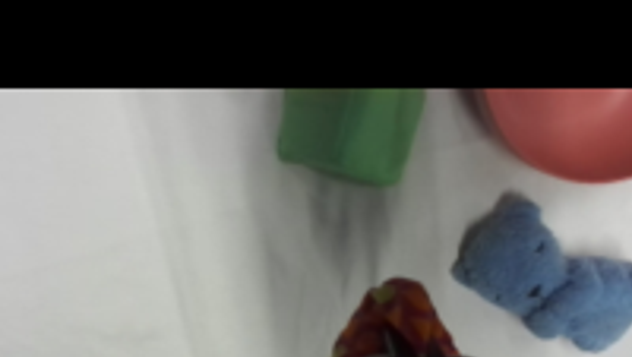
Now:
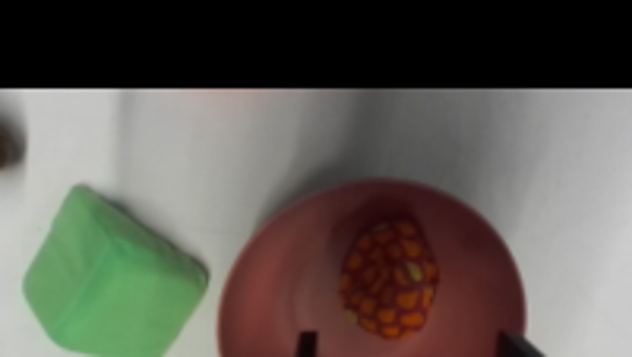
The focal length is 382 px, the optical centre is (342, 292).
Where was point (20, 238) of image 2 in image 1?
[259, 114]
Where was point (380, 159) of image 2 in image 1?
out of view
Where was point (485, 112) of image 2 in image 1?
out of view
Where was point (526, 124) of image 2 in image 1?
out of view
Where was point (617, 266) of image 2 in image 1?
out of view
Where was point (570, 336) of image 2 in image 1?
out of view
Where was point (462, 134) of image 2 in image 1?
out of view
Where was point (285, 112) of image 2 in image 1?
out of view
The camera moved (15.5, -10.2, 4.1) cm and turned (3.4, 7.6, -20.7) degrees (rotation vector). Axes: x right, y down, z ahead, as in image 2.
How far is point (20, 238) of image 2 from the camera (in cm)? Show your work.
Same point in image 1: (259, 114)
Lens distortion: small
Corrected for the turn = (259, 114) rotated by (-3.4, -7.6, 20.7) degrees = (274, 110)
Parallax in x = 274 - 20 = 254 px
Pixels from centre = 274 - 342 = -68 px
Depth = (focal length * move right - pixels from centre * move ahead) / parallax = (382 * 15.5 - (-68) * 4.1) / 254 = (5921 - (-278.8)) / 254 = 6199.8 / 254 = 24.4 cm
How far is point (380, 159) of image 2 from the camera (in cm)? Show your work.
Same point in image 1: out of view, so can't triangulate
Depth: about 24.7 cm
